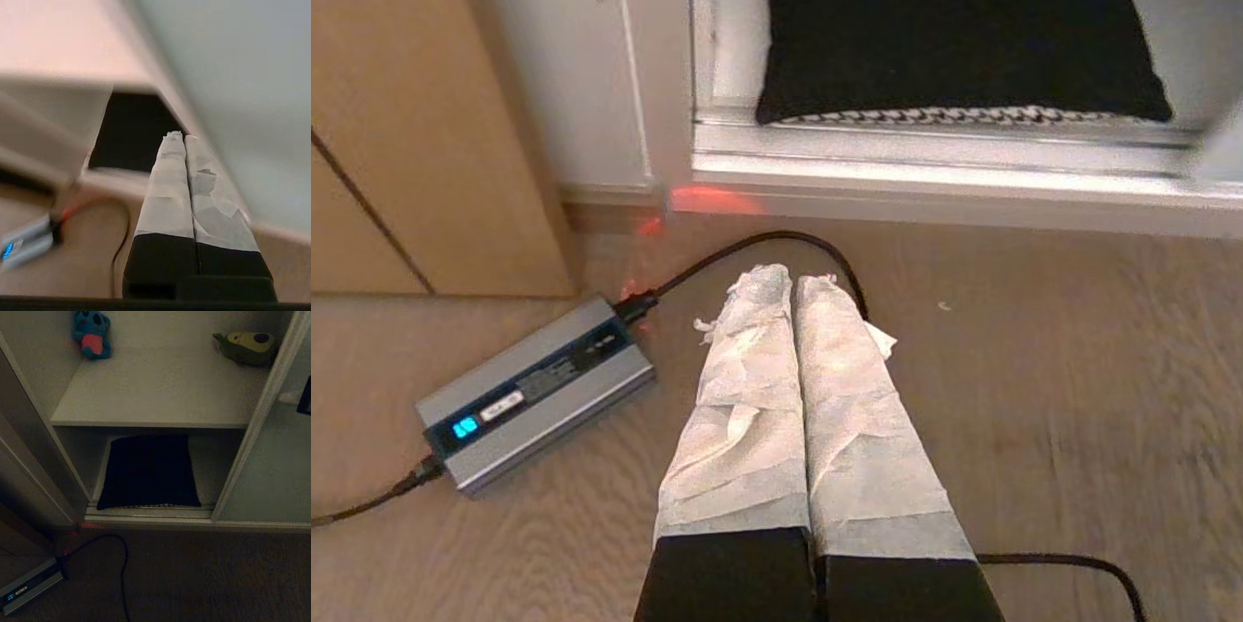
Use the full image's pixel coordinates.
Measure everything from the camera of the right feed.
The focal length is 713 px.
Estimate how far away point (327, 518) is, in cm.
70.4
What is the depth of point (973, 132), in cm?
81.4
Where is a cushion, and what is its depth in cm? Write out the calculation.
Location: (954, 20)
Opposite edges: (770, 23), (1140, 23)
Size in the image = 1140 - 770 = 370 px
True size ≈ 40.7 cm
Depth = focal length · true size / size in the image = 713 · 40.7 / 370 = 78.4 cm
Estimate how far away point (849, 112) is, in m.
0.747
